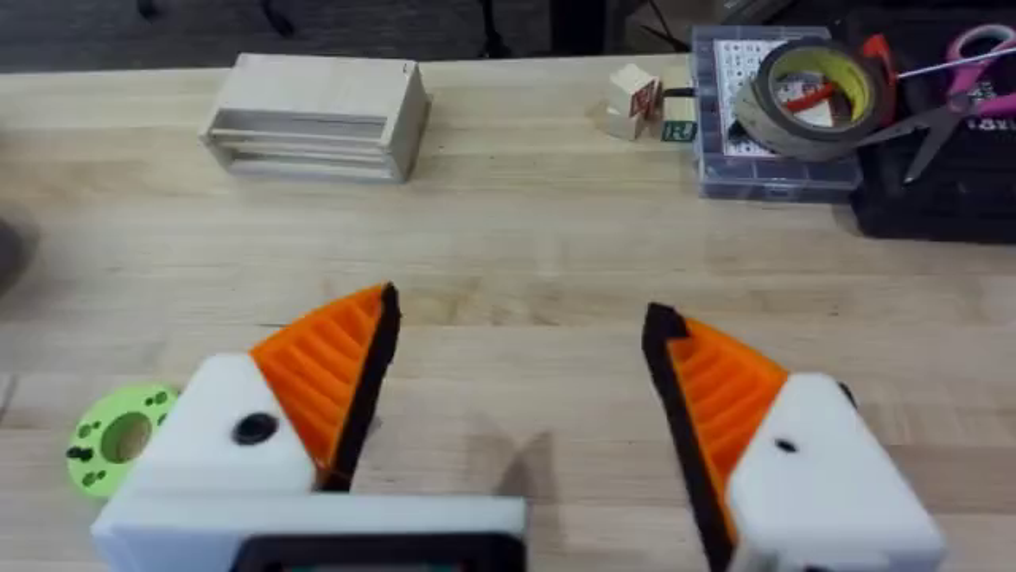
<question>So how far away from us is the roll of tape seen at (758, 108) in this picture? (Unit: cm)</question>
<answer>48.3 centimeters.</answer>
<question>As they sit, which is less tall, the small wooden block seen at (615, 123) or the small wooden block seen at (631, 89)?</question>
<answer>The small wooden block seen at (615, 123).</answer>
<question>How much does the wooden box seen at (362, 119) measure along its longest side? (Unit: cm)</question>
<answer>19.7 centimeters.</answer>
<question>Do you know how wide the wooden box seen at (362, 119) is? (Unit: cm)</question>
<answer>11.7 centimeters.</answer>
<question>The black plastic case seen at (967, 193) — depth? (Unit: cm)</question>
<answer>44.2 centimeters.</answer>
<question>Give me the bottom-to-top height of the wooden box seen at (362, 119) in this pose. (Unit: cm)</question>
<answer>5.5 centimeters.</answer>
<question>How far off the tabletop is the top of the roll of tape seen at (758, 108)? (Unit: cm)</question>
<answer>7.7 centimeters.</answer>
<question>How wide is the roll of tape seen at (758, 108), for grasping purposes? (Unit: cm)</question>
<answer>11.2 centimeters.</answer>
